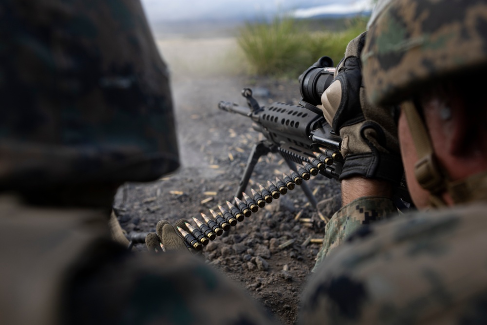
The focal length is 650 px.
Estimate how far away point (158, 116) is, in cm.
56.8
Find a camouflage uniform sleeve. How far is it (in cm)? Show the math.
Position in the image: (353, 221)
Opposite edges: (311, 270), (385, 197)
Size in pixels = sqrt((385 - 311)**2 + (270 - 197)**2) = 104 px
True size ~ 12.1 cm
Depth = focal length * true size / size in pixels = 650 * 12.1 / 104 = 75.6 cm
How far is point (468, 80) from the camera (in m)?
0.54
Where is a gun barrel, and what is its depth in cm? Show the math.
Position in the image: (234, 108)
Opposite edges: (218, 103), (251, 113)
Size in pixels = sqrt((251 - 218)**2 + (113 - 103)**2) = 34 px
True size ~ 6.2 cm
Depth = focal length * true size / size in pixels = 650 * 6.2 / 34 = 118.5 cm
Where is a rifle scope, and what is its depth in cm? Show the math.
Position in the image: (316, 80)
Opposite edges: (306, 101), (328, 56)
Size in pixels = sqrt((328 - 306)**2 + (101 - 56)**2) = 50 px
True size ~ 6.9 cm
Depth = focal length * true size / size in pixels = 650 * 6.9 / 50 = 89.7 cm
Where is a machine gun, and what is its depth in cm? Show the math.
Position in the image: (297, 140)
Opposite edges: (219, 102), (411, 201)
Size in pixels = sqrt((411 - 219)**2 + (201 - 102)**2) = 216 px
True size ~ 32.5 cm
Depth = focal length * true size / size in pixels = 650 * 32.5 / 216 = 97.8 cm
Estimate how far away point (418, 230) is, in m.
0.51
